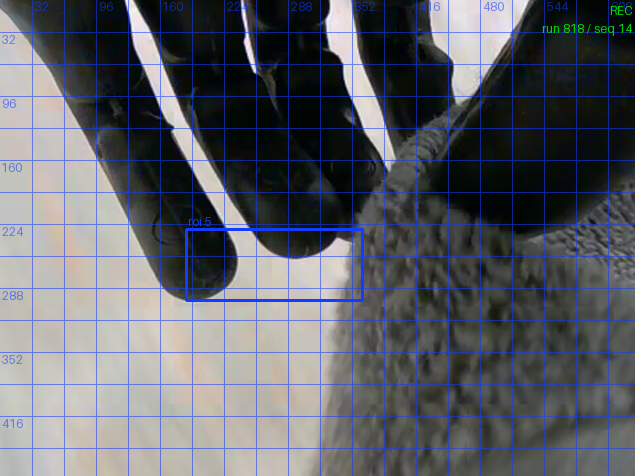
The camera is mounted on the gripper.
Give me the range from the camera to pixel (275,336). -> 48.9 centimeters
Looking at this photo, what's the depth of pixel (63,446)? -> 44.7 centimeters
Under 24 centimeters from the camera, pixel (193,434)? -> no
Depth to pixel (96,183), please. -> 51.4 centimeters
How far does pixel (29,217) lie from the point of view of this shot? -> 50.1 centimeters
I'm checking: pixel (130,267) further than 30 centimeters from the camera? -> yes
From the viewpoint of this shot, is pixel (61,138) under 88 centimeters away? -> yes
